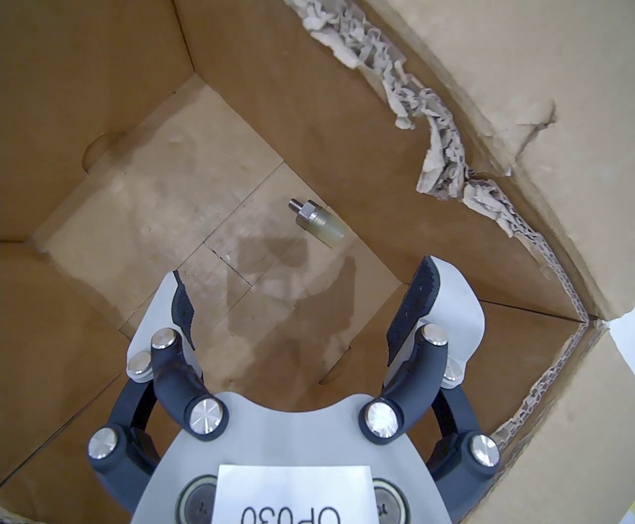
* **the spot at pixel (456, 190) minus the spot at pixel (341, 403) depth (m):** 0.04
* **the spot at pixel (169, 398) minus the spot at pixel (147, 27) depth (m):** -0.08
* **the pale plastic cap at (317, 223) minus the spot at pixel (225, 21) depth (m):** 0.10
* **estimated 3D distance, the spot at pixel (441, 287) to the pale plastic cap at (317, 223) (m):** 0.14
